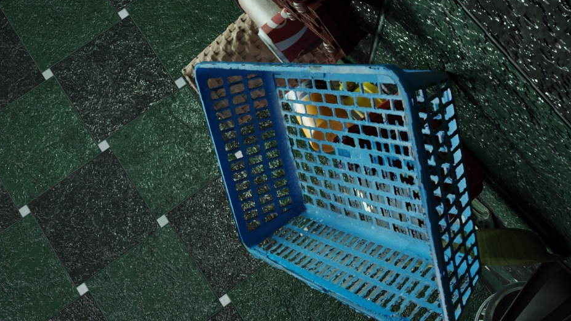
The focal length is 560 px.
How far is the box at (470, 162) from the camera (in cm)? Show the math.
Edge pixels: (348, 128), (483, 187)
Real size ≈ 18.5 cm
Size in the image = sqrt((483 - 348)^2 + (187 - 128)^2) = 147 px
Distance = focal length * real size / size in the image = 560 * 18.5 / 147 = 70.5 cm
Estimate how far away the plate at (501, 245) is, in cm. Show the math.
Edge pixels: (452, 244), (563, 259)
Real size ≈ 12.9 cm
Size in the image = sqrt((563 - 452)^2 + (259 - 244)^2) = 112 px
Distance = focal length * real size / size in the image = 560 * 12.9 / 112 = 64.5 cm
